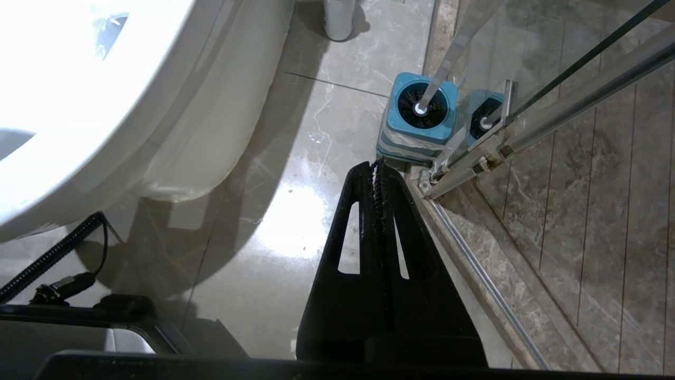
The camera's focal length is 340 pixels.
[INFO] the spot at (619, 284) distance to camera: 635 mm.
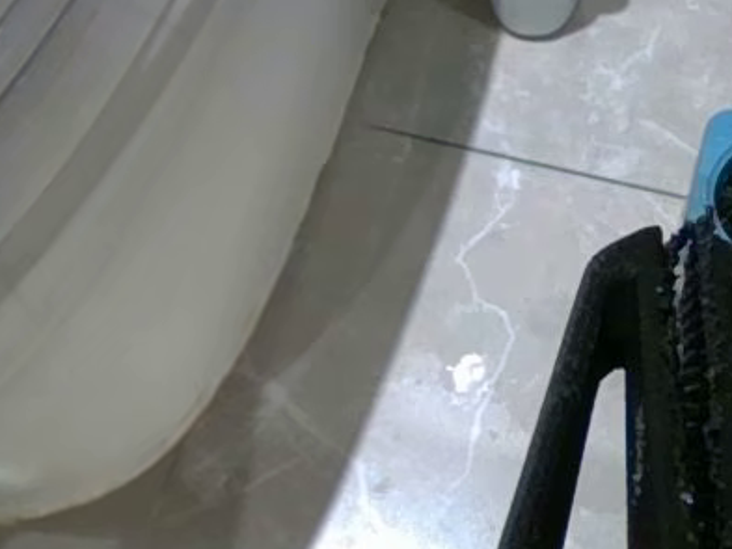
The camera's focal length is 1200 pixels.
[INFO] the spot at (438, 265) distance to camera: 776 mm.
